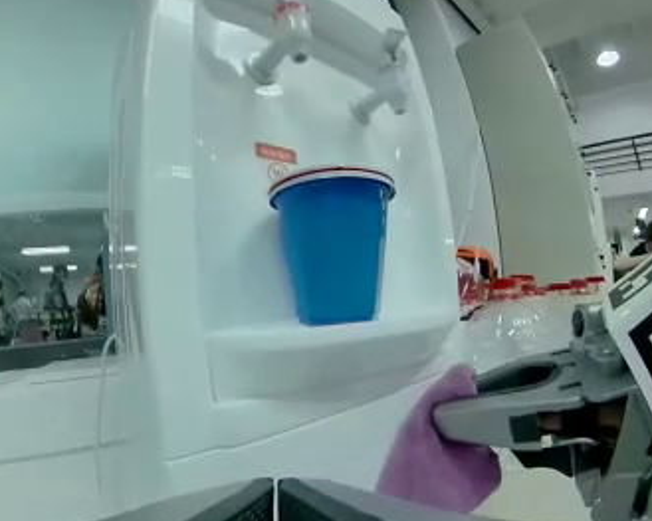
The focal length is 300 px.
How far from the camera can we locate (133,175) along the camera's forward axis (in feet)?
0.407

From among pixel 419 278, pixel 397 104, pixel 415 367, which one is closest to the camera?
pixel 415 367

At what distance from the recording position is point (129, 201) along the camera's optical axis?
12.6 cm

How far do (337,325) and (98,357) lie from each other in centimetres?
64.0

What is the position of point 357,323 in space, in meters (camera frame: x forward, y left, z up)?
(0.149, -0.016, -0.031)

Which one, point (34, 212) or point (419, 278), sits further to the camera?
point (34, 212)

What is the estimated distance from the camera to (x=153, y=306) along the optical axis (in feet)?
0.374

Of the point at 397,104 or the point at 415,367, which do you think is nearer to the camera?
the point at 415,367

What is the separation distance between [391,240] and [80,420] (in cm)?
45.1

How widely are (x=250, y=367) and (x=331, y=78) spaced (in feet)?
0.887

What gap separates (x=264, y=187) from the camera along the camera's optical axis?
7.89 inches

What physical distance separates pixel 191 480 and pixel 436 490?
0.562 feet

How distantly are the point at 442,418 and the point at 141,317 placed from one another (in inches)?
7.68

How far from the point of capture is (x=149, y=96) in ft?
0.428

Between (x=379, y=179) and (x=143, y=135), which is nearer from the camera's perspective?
(x=143, y=135)

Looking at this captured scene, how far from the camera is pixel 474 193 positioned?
57.98 inches

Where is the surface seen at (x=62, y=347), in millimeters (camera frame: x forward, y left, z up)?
(481, 575, -164)

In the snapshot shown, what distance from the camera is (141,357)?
0.371 feet

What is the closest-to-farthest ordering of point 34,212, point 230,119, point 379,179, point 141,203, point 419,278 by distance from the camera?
point 141,203, point 379,179, point 230,119, point 419,278, point 34,212

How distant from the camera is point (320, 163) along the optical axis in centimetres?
24.1

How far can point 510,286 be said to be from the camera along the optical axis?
0.772 metres

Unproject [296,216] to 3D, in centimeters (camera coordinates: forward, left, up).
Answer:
(16.2, 1.5, 2.3)

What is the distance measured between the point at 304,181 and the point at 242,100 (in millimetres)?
102
